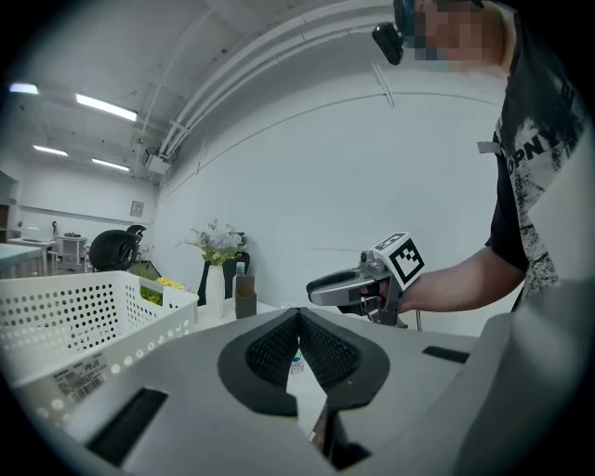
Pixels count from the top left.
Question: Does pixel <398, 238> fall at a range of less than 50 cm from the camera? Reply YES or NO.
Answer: YES

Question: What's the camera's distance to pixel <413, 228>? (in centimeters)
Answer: 57.6 cm

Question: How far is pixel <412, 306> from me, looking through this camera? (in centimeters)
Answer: 19.1 cm

